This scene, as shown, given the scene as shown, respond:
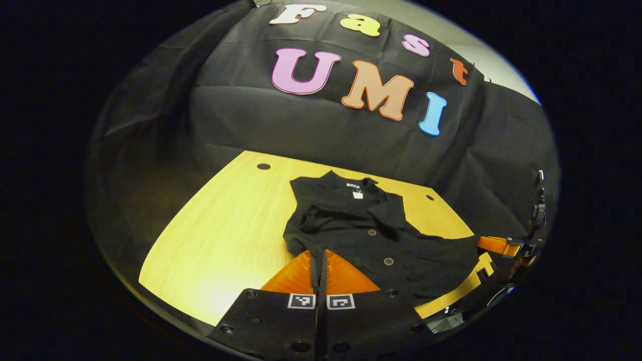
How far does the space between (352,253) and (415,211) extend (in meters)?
0.39

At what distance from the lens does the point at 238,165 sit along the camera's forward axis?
0.55 m

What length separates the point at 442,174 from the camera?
81.9 cm

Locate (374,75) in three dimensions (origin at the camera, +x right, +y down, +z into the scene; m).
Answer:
(0.251, -0.562, 0.544)

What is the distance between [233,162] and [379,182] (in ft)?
2.13

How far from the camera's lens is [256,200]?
1.285 feet

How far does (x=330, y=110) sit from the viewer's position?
64.6cm

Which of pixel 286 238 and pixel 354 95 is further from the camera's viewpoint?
pixel 354 95

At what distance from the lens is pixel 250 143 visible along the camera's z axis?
2.321 ft

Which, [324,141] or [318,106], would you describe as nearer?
[318,106]

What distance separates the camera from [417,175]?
2.714 feet

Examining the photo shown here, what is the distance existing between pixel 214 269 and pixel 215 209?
175 mm

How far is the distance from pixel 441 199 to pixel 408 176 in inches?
10.54

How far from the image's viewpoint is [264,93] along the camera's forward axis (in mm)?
584

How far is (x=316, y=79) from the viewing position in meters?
0.57

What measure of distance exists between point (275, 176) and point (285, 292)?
0.50 metres

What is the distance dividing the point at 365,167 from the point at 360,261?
627 mm

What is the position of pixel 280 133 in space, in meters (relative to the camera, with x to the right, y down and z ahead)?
(-0.189, -0.265, 0.697)

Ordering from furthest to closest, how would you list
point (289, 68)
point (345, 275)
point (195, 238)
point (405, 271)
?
point (289, 68)
point (405, 271)
point (195, 238)
point (345, 275)

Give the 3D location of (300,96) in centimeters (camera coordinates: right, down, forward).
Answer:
(-9.0, -43.6, 60.7)

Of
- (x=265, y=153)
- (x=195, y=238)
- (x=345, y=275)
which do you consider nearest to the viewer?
(x=345, y=275)

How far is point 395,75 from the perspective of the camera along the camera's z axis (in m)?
0.54

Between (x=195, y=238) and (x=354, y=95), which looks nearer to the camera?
(x=195, y=238)
